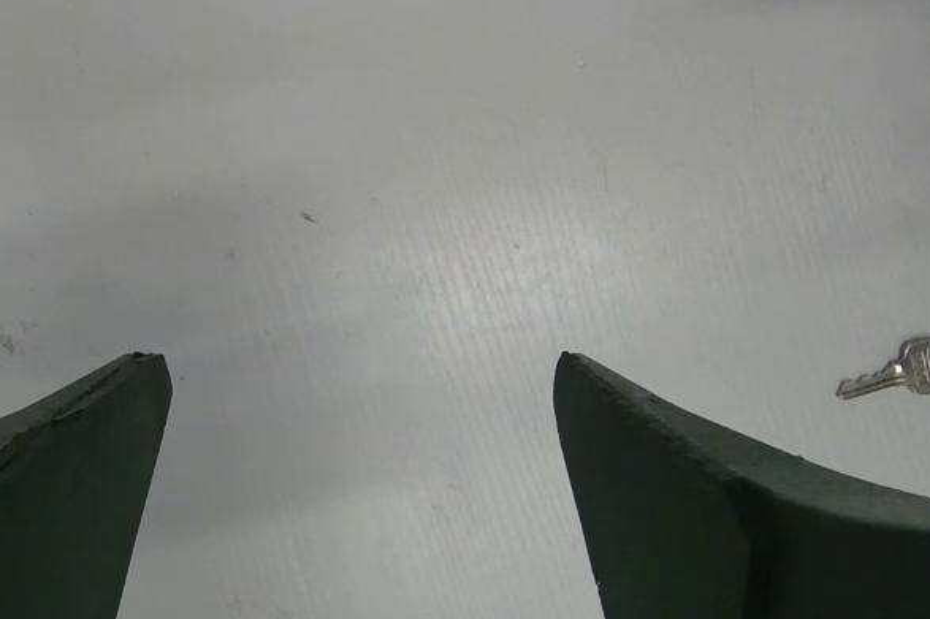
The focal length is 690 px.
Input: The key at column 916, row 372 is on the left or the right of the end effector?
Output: right
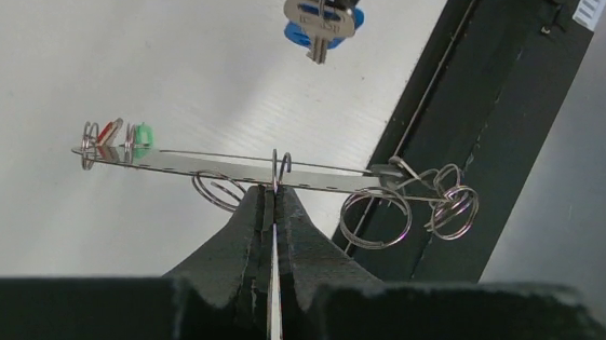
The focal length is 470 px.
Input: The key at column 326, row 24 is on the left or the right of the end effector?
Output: right
